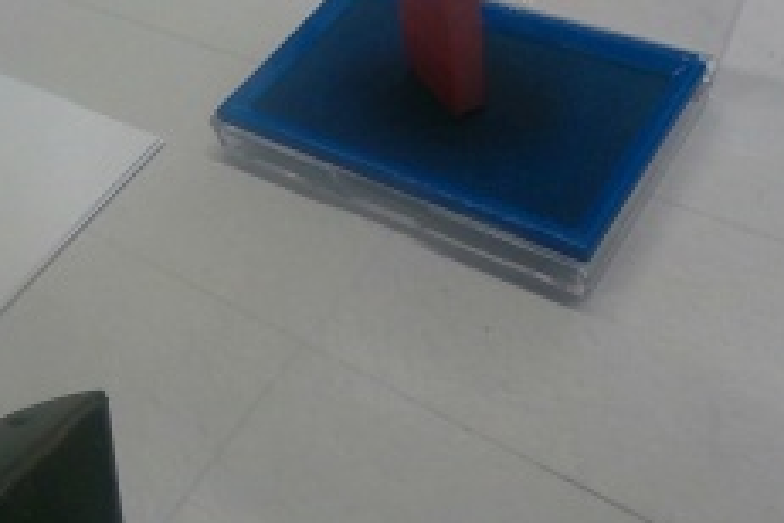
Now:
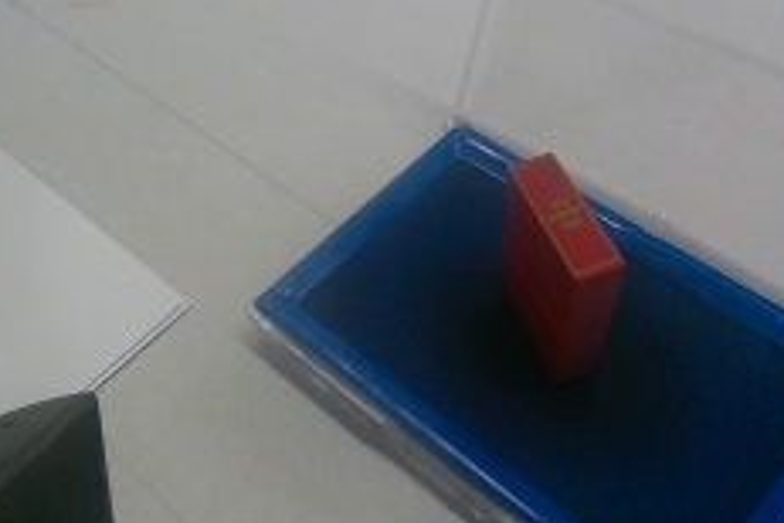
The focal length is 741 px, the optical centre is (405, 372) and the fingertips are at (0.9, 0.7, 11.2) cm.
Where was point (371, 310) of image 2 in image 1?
[309, 102]
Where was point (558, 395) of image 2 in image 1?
[461, 127]
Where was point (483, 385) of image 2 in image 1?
[402, 128]
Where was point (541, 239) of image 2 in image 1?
out of view
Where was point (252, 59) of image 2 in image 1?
out of view
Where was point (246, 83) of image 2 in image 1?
out of view
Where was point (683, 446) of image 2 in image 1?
[557, 136]
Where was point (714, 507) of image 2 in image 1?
[584, 167]
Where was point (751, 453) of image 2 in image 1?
[607, 131]
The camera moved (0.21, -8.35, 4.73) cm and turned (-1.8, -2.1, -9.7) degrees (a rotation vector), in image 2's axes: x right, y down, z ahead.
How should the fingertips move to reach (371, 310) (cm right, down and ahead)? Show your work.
Same point in image 1: (309, 102)
Lens distortion: small
Without the rotation = (309, 102) rotated by (1.8, 2.1, 9.7) degrees = (385, 66)
Shift in y = 66 - 310 = -244 px
Pixels from centre = 66 - 372 = -306 px
Depth = (focal length * move down - pixels from centre * move ahead) / shift = (741 * (-8.35) - (-306) * 4.73) / (-244) = (-6187.35 - (-1447.38)) / (-244) = -4739.97 / (-244) = 19.4 cm
Right of the camera = (x - centre x) * depth / focal length = (371 - 405) * 19.4 / 741 = -0.9 cm
Down from the camera = (y - centre y) * depth / focal length = (310 - 372) * 19.4 / 741 = -1.6 cm
Offset = (right, down, depth) - fingertips = (-0.9, -1.6, 19.4) - (0.9, 0.7, 11.2) = (-1.8, -2.3, 8.2) cm
Would closing now pinch that exact spot? no
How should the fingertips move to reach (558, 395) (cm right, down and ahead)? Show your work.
Same point in image 1: (461, 127)
Lens distortion: small
Without the rotation = (461, 127) rotated by (1.8, 2.1, 9.7) degrees = (532, 115)
Shift in y = 115 - 395 = -280 px
Pixels from centre = 115 - 372 = -257 px
Depth = (focal length * move down - pixels from centre * move ahead) / shift = (741 * (-8.35) - (-257) * 4.73) / (-280) = (-6187.35 - (-1215.61)) / (-280) = -4971.74 / (-280) = 17.8 cm
Right of the camera = (x - centre x) * depth / focal length = (558 - 405) * 17.8 / 741 = 3.7 cm
Down from the camera = (y - centre y) * depth / focal length = (395 - 372) * 17.8 / 741 = 0.6 cm
Offset = (right, down, depth) - fingertips = (3.7, 0.6, 17.8) - (0.9, 0.7, 11.2) = (2.8, -0.1, 6.6) cm
Would closing now pinch that exact spot? no
